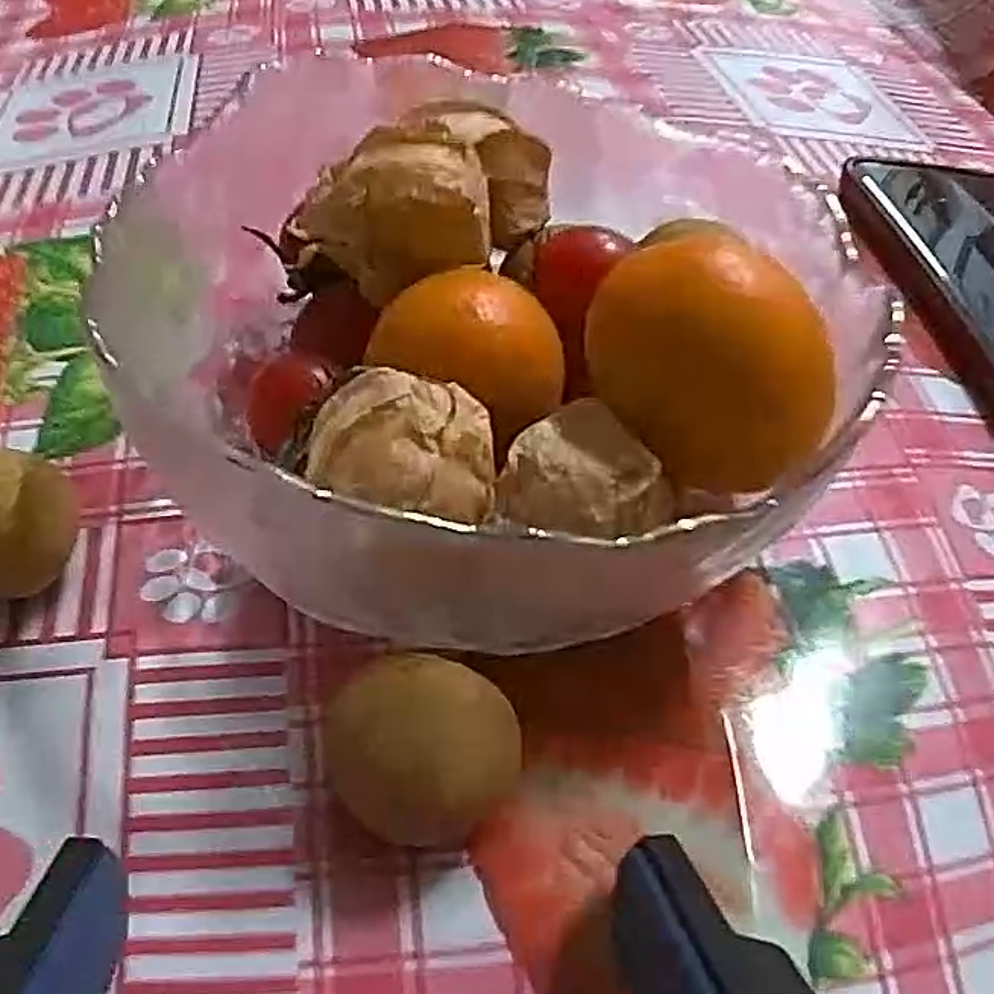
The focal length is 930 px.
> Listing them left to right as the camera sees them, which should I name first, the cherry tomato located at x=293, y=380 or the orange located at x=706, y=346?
the cherry tomato
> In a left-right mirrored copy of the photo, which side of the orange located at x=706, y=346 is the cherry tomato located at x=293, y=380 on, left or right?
right
